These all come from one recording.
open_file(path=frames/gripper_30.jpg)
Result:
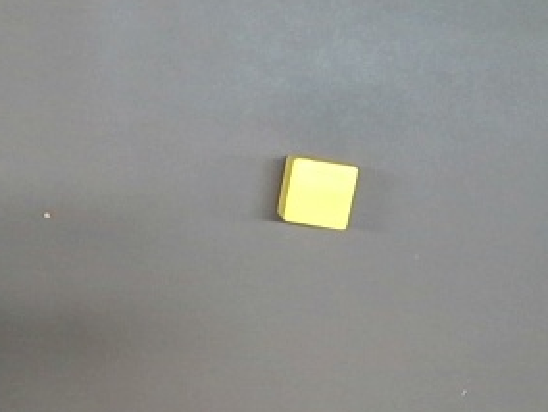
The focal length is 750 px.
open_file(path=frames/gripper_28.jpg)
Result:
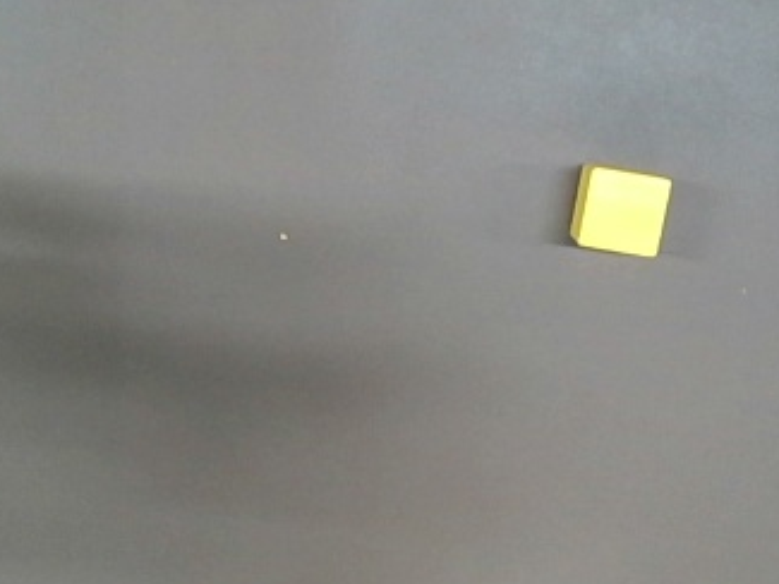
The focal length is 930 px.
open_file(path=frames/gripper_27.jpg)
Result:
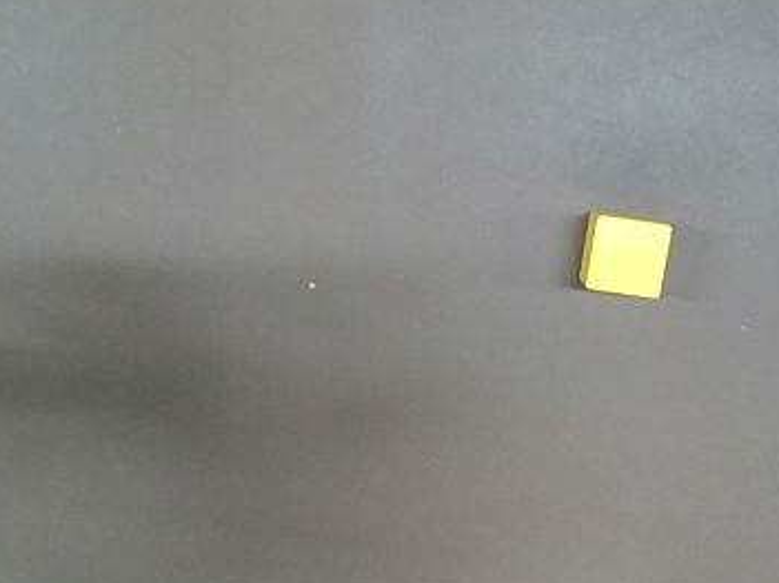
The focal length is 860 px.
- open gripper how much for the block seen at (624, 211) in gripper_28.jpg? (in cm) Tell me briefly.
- roughly 5.7 centimetres
